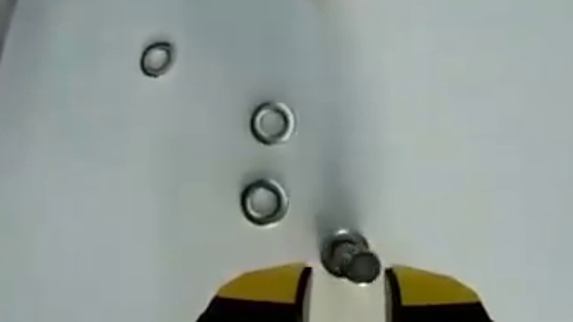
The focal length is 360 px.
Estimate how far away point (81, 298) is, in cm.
11.9
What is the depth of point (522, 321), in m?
0.13
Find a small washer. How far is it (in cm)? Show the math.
Pixel: (262, 197)
Endpoints: (265, 178), (265, 225)
Size in the image = 225 − 178 = 47 px
Real size ≈ 1.9 cm
Depth = focal length × real size / size in the image = 360 × 1.9 / 47 = 14.6 cm
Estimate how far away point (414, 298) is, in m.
0.08
